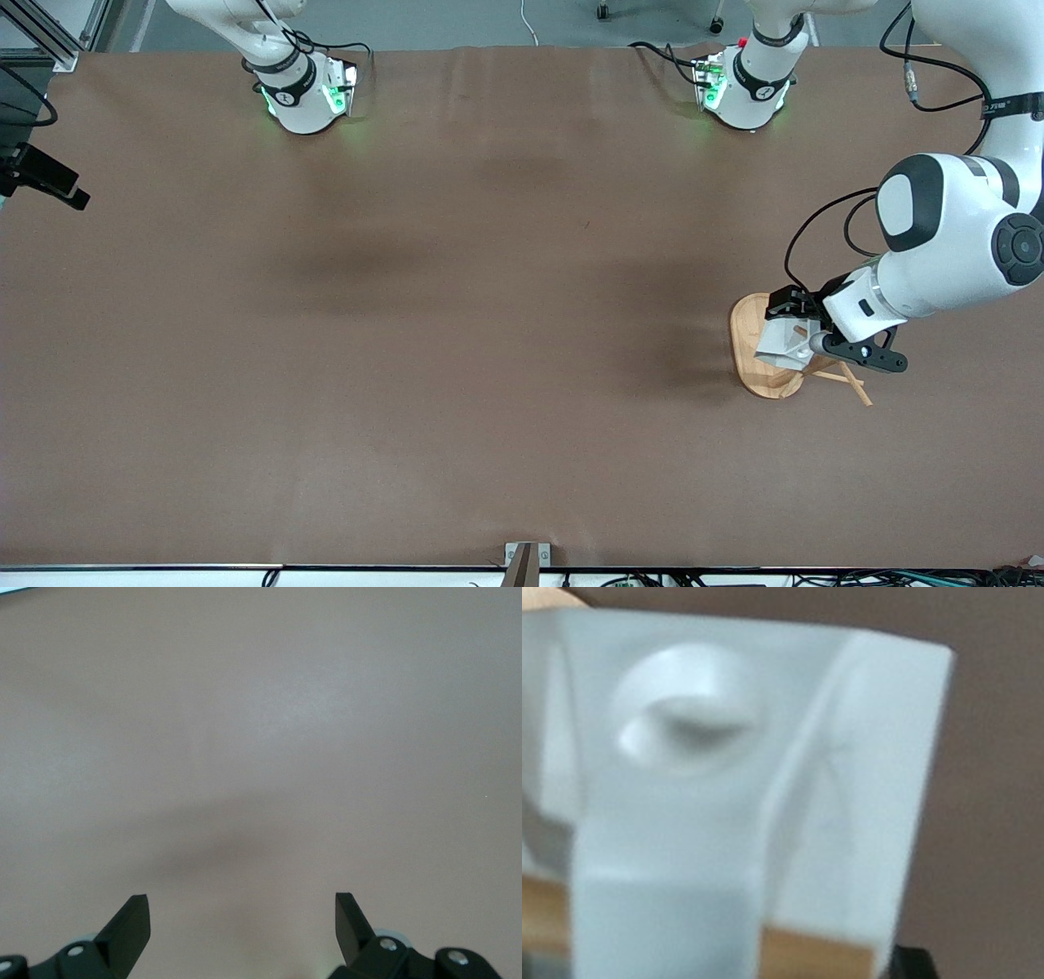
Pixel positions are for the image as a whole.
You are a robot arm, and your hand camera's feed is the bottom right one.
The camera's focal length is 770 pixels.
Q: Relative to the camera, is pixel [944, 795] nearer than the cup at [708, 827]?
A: No.
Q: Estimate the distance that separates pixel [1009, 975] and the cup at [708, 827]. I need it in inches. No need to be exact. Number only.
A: 15
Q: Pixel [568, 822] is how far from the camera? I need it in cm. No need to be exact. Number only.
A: 12
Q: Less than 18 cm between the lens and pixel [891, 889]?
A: Yes.
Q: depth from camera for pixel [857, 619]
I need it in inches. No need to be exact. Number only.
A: 15
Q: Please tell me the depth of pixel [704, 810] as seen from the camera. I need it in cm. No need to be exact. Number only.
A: 11
